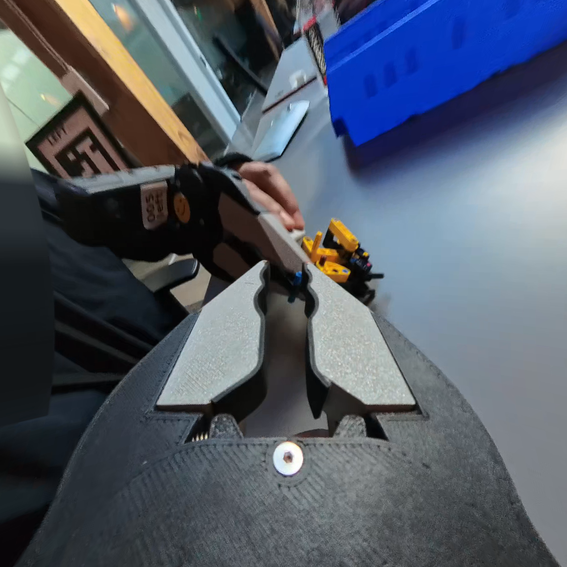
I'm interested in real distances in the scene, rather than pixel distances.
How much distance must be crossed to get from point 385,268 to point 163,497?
20.7cm

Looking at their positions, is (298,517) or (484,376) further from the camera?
(484,376)

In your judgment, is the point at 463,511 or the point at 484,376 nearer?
the point at 463,511

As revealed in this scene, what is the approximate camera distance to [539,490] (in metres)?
0.102

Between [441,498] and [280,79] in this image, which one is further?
[280,79]

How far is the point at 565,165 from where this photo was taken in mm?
184

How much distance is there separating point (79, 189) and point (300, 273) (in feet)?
0.489

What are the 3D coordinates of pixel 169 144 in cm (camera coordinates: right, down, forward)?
(-42.5, -52.0, 94.9)

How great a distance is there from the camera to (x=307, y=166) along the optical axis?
0.416 meters

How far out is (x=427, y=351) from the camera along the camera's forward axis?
0.157 metres

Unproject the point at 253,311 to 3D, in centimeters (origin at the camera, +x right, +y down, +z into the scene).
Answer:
(-1.1, 1.1, 9.5)

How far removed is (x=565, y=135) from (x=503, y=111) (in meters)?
0.078

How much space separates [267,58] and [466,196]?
619.9cm

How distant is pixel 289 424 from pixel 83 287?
311 mm

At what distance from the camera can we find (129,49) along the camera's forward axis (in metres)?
3.535

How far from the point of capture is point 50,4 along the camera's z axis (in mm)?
697

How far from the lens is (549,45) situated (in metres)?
0.269

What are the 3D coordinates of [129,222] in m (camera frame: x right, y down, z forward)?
(-0.121, -0.048, 0.198)

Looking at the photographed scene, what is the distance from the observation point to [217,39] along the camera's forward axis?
3.100ft

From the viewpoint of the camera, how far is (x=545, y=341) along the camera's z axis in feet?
0.427

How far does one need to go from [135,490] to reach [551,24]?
1.569 ft

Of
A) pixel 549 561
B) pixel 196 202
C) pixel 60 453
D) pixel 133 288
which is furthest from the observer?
pixel 133 288

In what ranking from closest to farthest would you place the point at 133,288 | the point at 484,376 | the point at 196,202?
the point at 484,376 → the point at 196,202 → the point at 133,288
